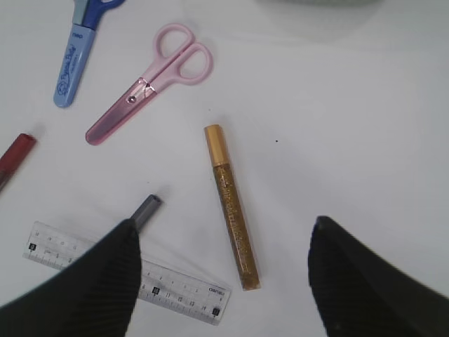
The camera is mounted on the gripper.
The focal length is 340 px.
If the image is rotated 180 degrees, which side of the blue scissors near x=78, y=50 does the pink scissors near x=163, y=73 end up on: left or right? Answer: left
If the arm on the image's right takes whichever of the two is further right, which does it take, the blue scissors near x=78, y=50 or the pink scissors near x=163, y=73? Answer: the pink scissors
